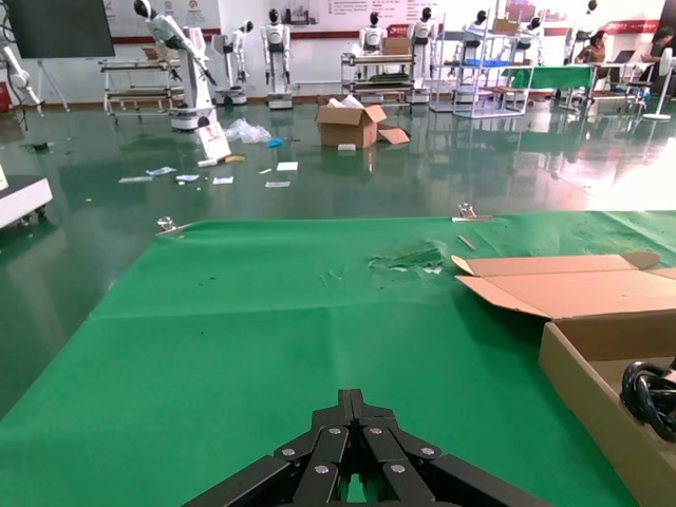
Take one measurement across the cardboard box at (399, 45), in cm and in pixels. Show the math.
Real size ≈ 31.4 cm
Endpoints: (383, 45), (410, 45)
Apparent size = 410 - 383 = 27 px
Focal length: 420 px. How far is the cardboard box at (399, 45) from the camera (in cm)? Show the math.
Depth = focal length × real size / apparent size = 420 × 31.4 / 27 = 488.4 cm
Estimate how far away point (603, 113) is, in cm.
502.6
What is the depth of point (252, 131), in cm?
438.7
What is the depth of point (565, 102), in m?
5.33
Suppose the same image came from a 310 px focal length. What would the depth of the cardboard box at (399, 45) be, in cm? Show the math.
Depth = focal length × real size / apparent size = 310 × 31.4 / 27 = 360.5 cm
